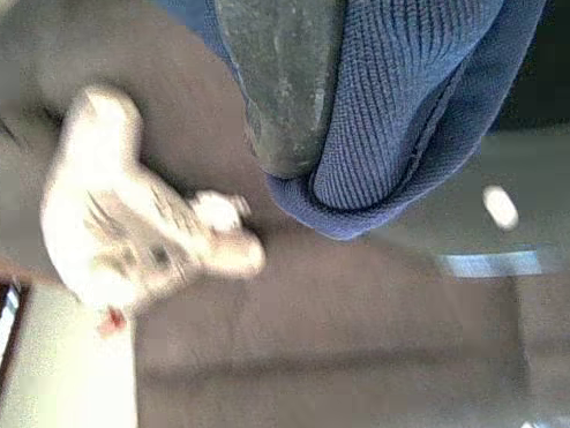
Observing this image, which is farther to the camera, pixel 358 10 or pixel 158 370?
pixel 158 370

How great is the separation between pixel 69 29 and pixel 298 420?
2.595 feet

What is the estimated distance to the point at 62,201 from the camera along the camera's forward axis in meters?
0.67

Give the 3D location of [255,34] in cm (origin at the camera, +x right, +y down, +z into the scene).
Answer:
(-0.4, -2.5, 6.4)

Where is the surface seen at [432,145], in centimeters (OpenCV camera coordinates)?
(2.5, -1.2, 7.7)

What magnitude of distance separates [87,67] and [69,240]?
244mm

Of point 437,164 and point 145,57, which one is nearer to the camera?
point 437,164

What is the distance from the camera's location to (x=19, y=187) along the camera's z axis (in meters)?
0.68

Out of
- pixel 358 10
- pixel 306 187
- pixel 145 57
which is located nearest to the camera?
pixel 358 10

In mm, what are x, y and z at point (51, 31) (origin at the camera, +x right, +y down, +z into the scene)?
(-349, -274, 704)

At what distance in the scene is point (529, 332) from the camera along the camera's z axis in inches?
31.88

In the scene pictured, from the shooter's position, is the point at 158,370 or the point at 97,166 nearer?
the point at 97,166

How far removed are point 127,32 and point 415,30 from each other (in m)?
0.66

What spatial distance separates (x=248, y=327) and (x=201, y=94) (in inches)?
20.14

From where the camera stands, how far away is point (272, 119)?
7.0 cm

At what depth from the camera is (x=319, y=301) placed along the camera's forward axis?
908mm

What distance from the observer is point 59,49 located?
67.5 centimetres

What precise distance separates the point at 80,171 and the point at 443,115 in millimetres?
658

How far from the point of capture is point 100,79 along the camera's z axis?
64.0 cm

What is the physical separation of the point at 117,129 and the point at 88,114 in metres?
0.04

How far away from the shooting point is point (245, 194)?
81.1 cm

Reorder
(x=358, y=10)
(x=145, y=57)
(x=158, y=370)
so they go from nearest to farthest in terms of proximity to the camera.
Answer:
(x=358, y=10), (x=145, y=57), (x=158, y=370)

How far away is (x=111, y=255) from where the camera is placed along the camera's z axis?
0.71 m
